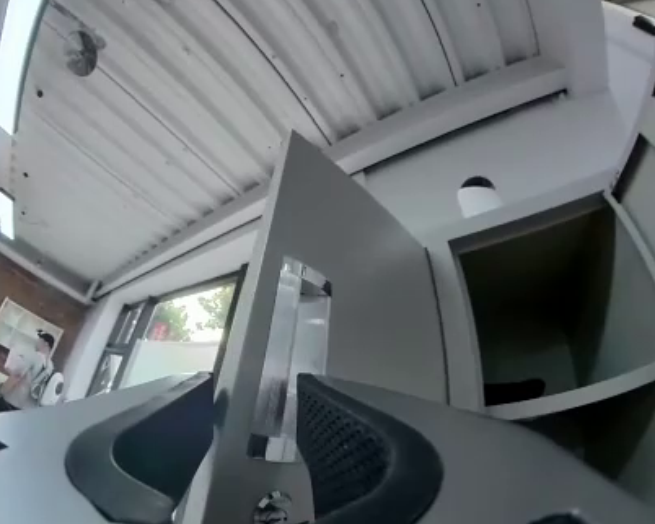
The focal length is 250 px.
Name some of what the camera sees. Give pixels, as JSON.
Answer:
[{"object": "door panel", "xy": [316, 257]}]

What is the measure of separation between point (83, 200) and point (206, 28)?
6.508 ft

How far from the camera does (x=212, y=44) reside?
839 mm

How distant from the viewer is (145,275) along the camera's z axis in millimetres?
2195

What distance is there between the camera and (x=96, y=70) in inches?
29.99

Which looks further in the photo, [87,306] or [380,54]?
[87,306]

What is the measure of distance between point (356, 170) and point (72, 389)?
412.4cm

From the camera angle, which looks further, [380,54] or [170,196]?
[170,196]

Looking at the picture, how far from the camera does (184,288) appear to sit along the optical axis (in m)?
2.201

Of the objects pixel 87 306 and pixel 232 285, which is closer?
pixel 232 285

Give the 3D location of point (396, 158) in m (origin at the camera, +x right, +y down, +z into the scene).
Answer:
(0.364, -0.512, 1.208)

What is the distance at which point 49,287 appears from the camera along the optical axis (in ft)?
7.603

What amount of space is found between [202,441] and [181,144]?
5.493ft

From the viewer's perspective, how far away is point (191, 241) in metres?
1.763

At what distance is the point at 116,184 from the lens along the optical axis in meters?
1.454

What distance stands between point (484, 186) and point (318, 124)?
3.579 ft

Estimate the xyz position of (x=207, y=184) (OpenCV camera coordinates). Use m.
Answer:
(-0.829, -0.558, 1.547)

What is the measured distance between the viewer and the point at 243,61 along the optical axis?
933 millimetres
